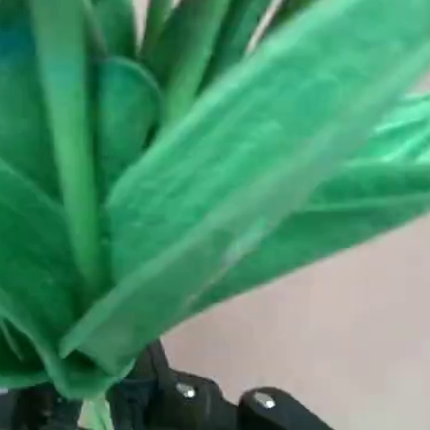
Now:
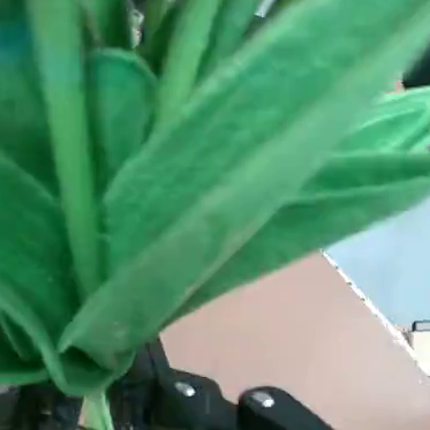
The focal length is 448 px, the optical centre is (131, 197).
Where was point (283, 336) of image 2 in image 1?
out of view
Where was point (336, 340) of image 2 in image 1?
out of view
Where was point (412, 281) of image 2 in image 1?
out of view
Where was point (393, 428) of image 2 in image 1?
out of view
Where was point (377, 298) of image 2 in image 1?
out of view
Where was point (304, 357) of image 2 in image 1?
out of view
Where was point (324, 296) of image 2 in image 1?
out of view
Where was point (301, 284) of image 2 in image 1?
out of view
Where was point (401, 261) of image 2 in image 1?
out of view
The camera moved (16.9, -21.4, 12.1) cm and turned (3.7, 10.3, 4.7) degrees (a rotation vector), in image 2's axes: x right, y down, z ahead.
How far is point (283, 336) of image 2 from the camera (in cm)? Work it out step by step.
In image 1: out of view, so can't triangulate
Depth by eye ≈ 72.6 cm
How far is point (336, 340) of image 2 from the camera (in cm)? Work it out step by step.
In image 1: out of view, so can't triangulate
Depth by eye ≈ 75.7 cm
